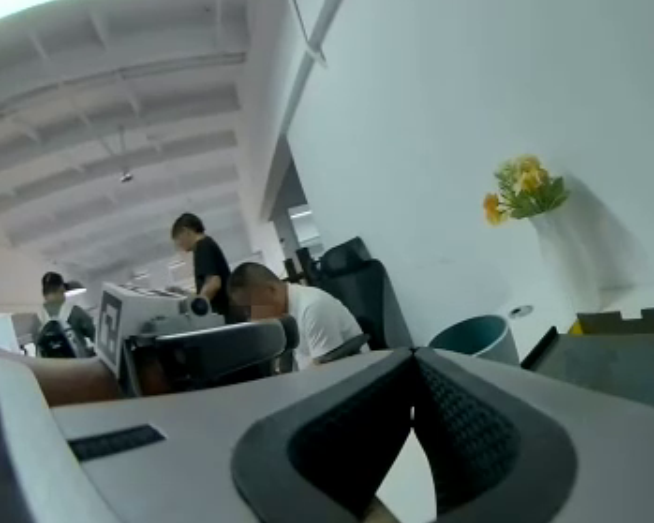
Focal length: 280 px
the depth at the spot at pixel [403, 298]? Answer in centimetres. 135.3
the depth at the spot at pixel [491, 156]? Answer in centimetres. 59.5
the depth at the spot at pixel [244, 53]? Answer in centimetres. 249.4
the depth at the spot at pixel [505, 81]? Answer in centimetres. 46.9
